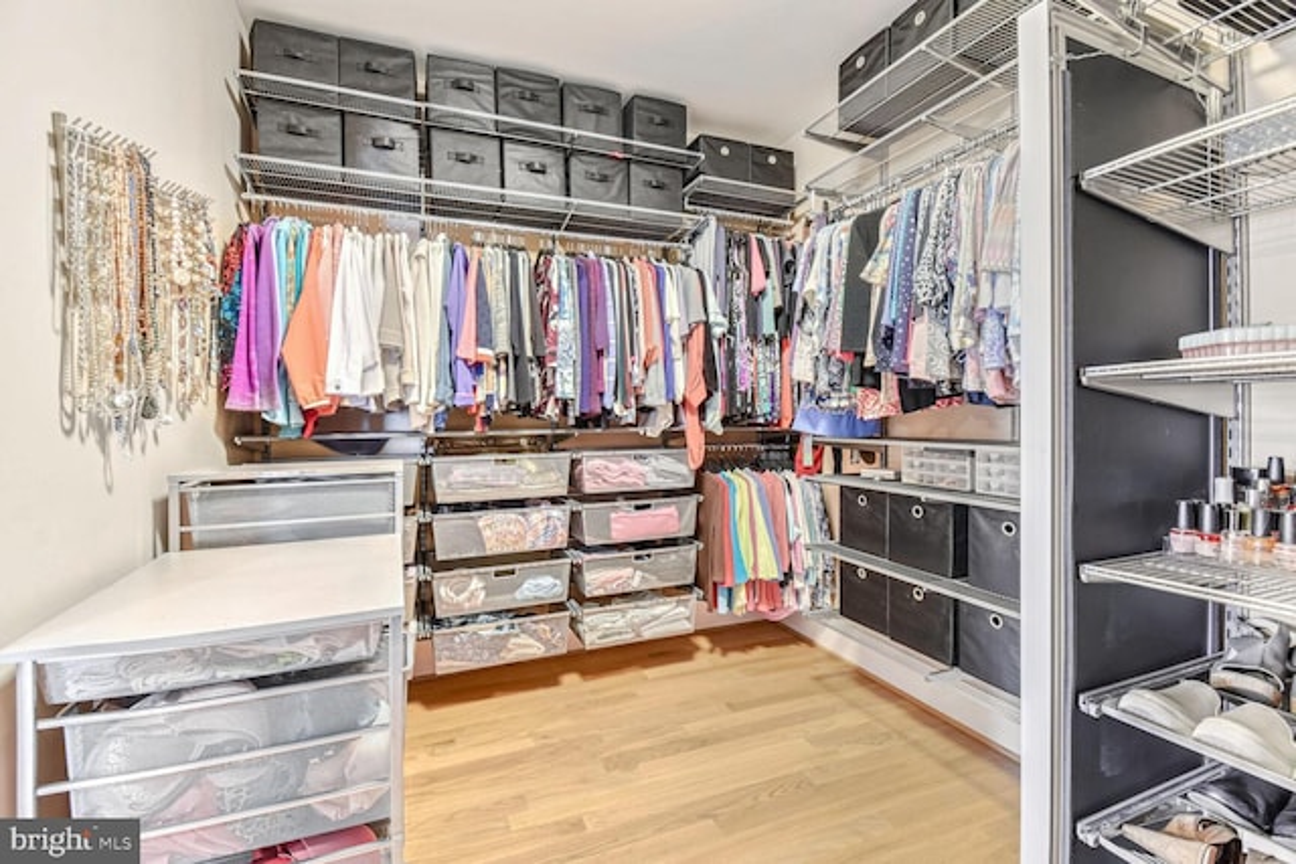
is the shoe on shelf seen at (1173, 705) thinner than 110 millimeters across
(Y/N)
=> Y
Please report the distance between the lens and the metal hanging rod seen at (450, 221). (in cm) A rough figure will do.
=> Roughly 243 centimeters
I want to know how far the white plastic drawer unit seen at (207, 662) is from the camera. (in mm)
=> Roughly 1211 millimeters
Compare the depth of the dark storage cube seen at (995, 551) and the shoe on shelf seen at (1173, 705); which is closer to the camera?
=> The shoe on shelf
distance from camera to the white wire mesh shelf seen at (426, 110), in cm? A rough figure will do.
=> Roughly 239 centimeters
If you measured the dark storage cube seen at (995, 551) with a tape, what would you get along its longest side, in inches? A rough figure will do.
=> Roughly 9 inches
